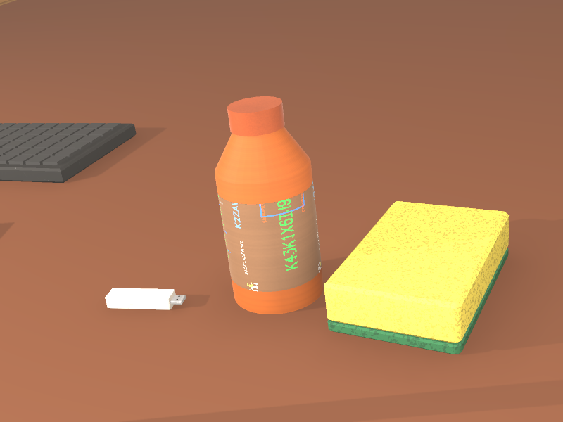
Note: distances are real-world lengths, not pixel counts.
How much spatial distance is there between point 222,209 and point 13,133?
441 millimetres

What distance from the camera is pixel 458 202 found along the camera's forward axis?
21.02 inches

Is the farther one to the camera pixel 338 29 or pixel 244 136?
pixel 338 29

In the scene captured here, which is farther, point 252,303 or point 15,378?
point 252,303

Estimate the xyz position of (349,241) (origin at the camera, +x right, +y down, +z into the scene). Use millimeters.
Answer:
(45, 20, 496)

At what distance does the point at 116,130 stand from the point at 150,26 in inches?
28.52

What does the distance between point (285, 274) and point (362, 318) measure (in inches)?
2.07

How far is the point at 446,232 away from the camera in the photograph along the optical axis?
42.8 centimetres

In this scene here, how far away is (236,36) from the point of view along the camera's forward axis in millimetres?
1217

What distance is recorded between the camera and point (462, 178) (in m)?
0.573

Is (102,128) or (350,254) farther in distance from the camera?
(102,128)

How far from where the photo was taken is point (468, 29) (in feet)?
3.511

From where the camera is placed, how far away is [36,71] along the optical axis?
3.744 feet

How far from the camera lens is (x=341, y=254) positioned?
0.480 m

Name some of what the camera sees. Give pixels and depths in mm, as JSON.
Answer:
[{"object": "bottle", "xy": [268, 211], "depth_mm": 397}, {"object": "sponge", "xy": [419, 276], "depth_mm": 385}]

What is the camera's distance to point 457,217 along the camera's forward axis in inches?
17.47

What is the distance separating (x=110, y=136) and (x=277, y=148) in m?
0.379

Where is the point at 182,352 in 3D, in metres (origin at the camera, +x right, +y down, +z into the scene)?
(-0.053, 0.076, 0.398)
